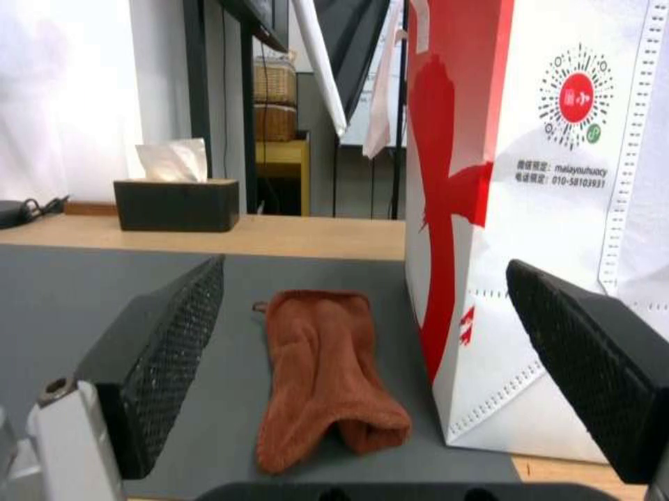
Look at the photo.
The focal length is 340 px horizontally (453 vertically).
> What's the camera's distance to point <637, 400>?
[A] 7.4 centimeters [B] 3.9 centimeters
[A] 7.4 centimeters
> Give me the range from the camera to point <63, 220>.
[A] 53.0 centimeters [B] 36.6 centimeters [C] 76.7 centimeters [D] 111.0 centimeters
[C] 76.7 centimeters
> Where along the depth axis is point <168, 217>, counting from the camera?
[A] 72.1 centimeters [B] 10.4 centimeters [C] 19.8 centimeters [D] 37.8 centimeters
[A] 72.1 centimeters
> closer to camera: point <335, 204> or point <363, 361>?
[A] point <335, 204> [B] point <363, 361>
[B] point <363, 361>
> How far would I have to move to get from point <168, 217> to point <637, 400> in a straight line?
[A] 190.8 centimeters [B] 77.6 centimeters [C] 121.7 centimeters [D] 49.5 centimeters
[B] 77.6 centimeters
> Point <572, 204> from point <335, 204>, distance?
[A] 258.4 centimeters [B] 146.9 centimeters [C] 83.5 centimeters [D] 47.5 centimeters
[A] 258.4 centimeters
